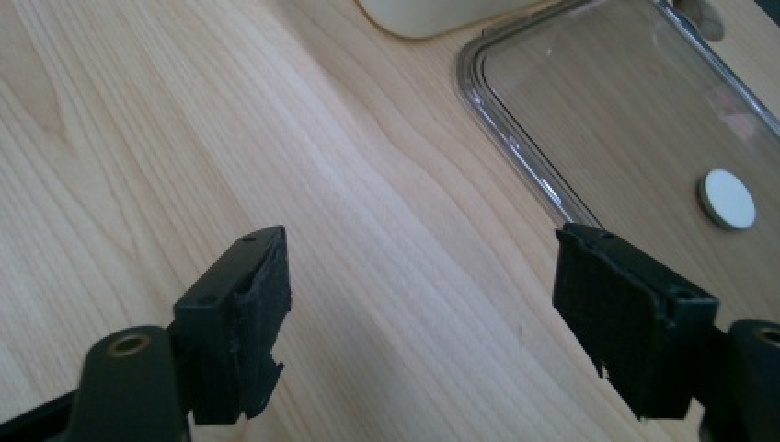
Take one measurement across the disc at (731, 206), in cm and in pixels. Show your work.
True span ≈ 3.7 cm
Opposite edges: (702, 177), (750, 225)
Span in pixels = sqrt((750 - 702)^2 + (225 - 177)^2) = 68 px
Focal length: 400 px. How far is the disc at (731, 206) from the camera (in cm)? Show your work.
Depth = focal length * true span / span in pixels = 400 * 3.7 / 68 = 21.8 cm
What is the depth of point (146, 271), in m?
0.13
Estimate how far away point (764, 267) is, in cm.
21.9
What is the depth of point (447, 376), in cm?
14.9
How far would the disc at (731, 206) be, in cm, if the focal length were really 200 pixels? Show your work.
Depth = focal length * true span / span in pixels = 200 * 3.7 / 68 = 10.9 cm
